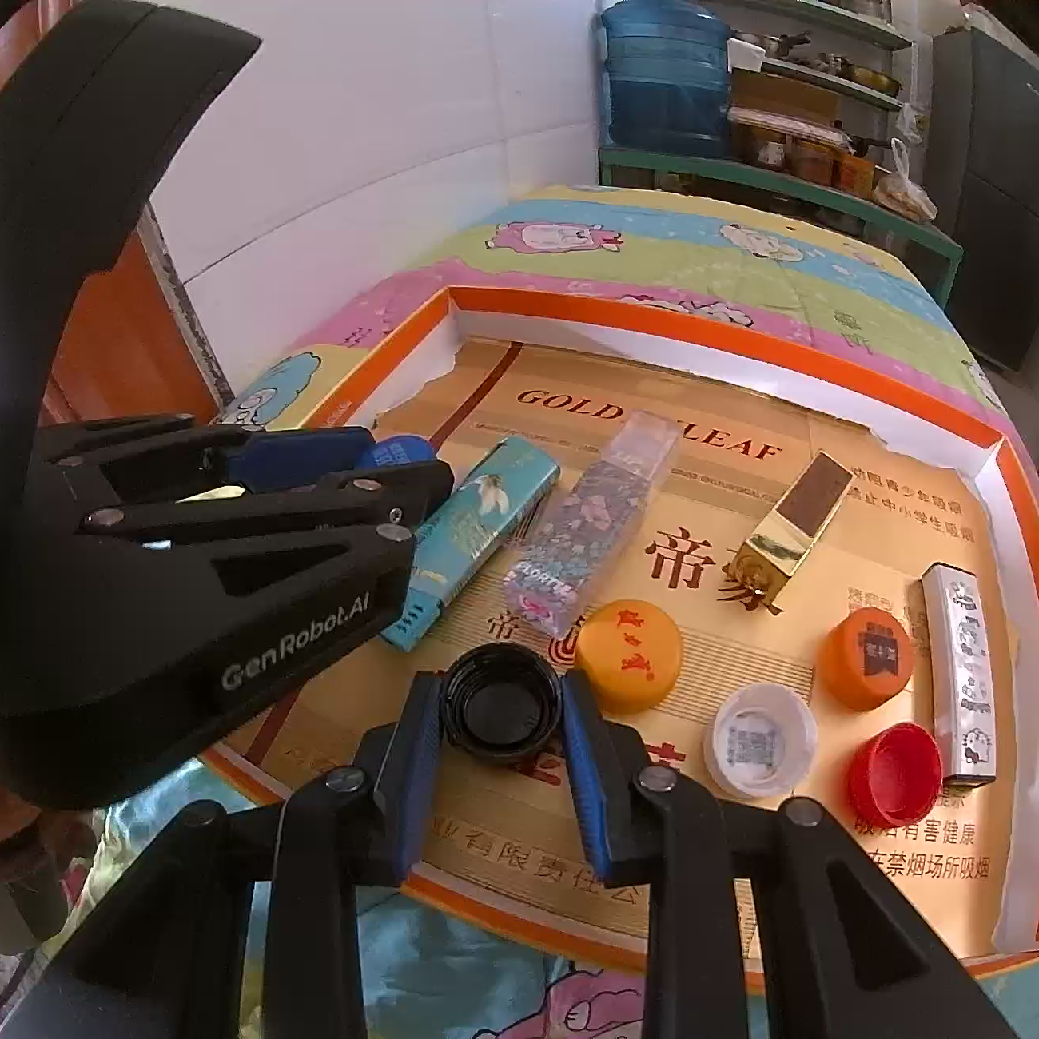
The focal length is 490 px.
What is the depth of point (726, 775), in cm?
10.3
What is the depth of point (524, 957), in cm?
9.1
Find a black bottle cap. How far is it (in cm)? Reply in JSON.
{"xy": [503, 702], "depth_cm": 12.1}
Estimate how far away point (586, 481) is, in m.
0.142
